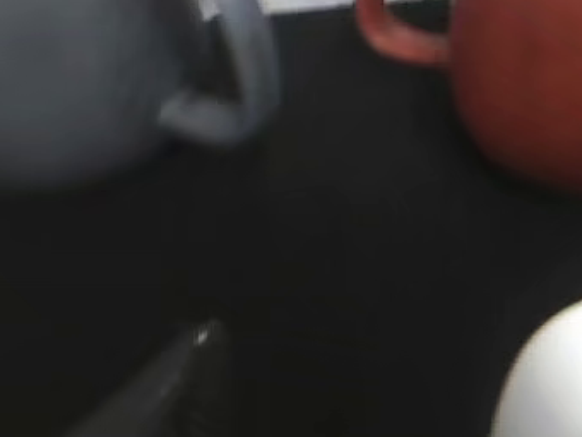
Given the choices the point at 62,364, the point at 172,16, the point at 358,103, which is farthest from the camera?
the point at 358,103

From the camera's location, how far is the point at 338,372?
0.578ft

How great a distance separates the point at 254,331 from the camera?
7.39 inches

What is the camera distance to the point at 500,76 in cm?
20.8

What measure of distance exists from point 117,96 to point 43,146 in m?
0.02

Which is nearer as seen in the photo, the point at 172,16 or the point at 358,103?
the point at 172,16

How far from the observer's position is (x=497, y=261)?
0.20 m

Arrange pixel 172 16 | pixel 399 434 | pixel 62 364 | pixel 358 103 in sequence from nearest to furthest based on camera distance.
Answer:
1. pixel 399 434
2. pixel 62 364
3. pixel 172 16
4. pixel 358 103

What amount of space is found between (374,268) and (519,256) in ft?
0.11

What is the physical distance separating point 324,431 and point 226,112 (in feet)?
0.31

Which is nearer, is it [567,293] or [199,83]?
[567,293]

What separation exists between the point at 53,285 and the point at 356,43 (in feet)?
0.44

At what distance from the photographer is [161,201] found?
0.23 meters

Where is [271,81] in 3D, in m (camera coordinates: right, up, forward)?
(-0.005, 0.034, 0.210)

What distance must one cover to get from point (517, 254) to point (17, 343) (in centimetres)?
11.4

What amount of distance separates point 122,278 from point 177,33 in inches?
2.66

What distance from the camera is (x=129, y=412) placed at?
0.311ft

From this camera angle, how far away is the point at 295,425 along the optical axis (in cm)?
16.7

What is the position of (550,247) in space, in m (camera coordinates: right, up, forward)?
(0.062, -0.007, 0.199)

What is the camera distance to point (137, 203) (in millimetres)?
228

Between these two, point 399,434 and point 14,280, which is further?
point 14,280

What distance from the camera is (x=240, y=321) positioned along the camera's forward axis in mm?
190

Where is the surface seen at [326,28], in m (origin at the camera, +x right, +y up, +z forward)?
(0.012, 0.068, 0.298)
